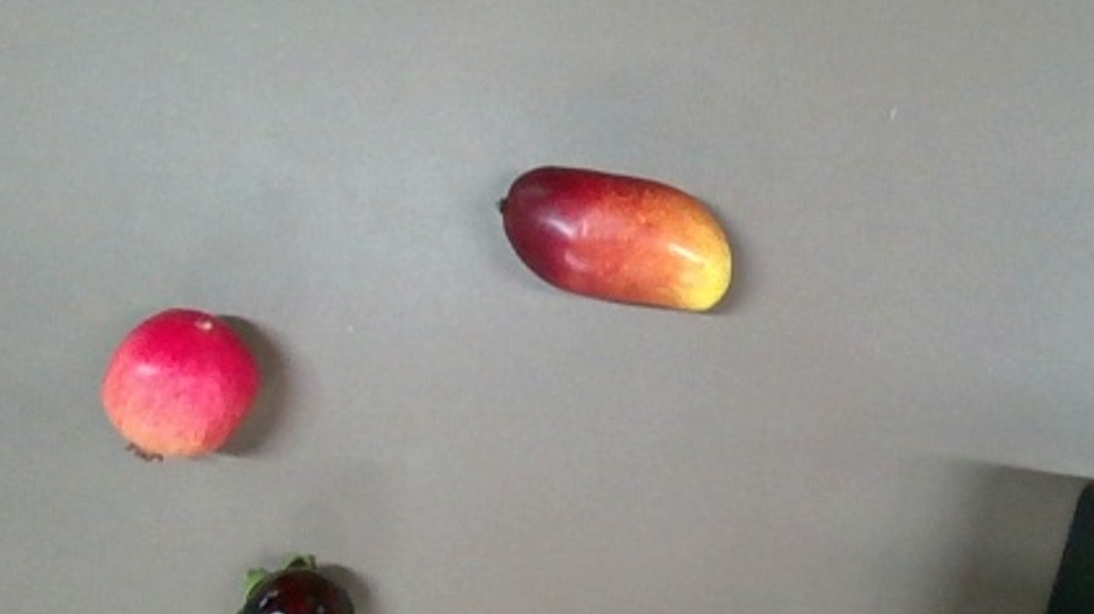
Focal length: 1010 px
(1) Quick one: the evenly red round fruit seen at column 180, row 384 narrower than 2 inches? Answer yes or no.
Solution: no
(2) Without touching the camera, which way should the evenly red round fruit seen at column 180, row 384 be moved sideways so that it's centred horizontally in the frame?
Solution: right
